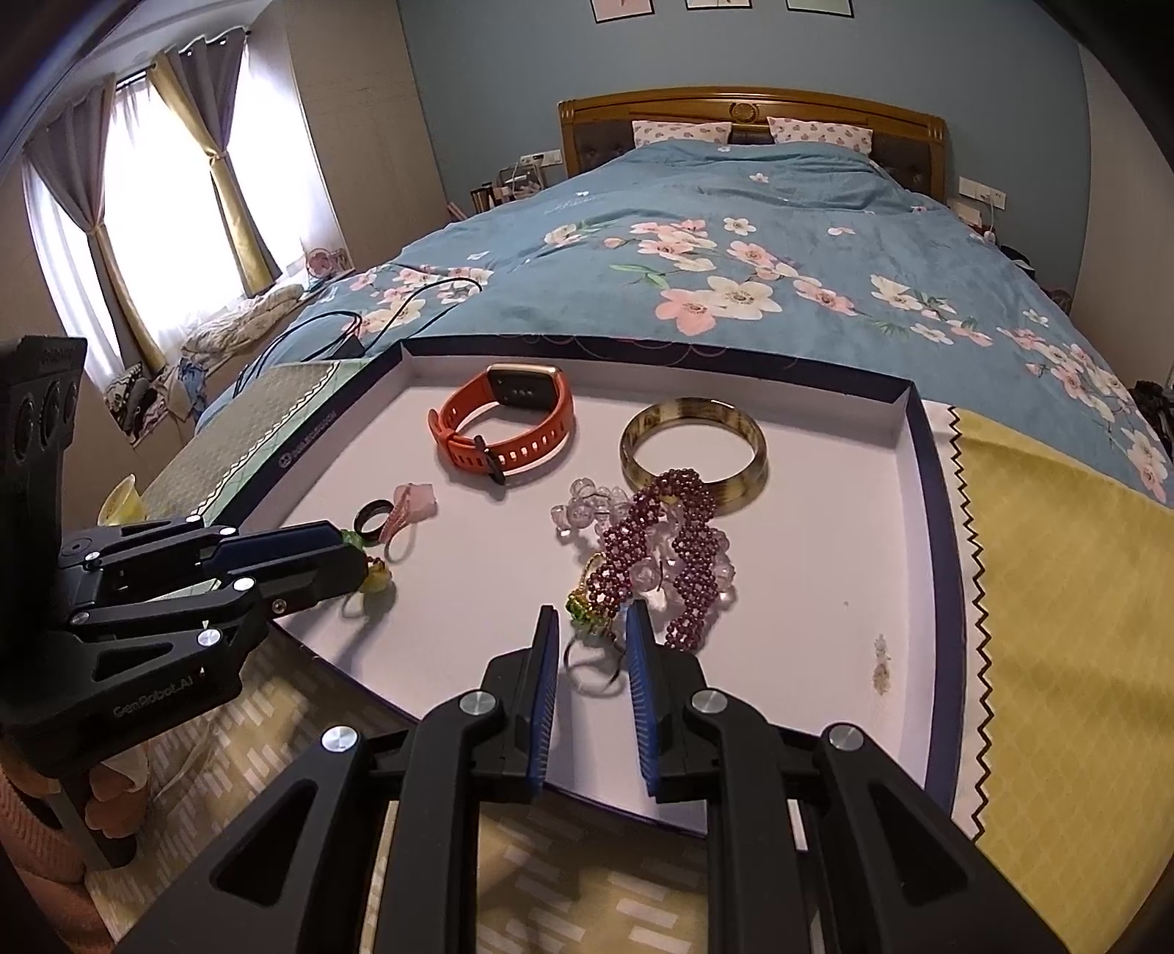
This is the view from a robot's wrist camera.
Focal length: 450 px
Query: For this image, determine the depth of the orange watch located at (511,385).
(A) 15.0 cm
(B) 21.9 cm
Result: (B)
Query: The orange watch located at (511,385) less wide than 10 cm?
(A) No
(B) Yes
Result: (B)
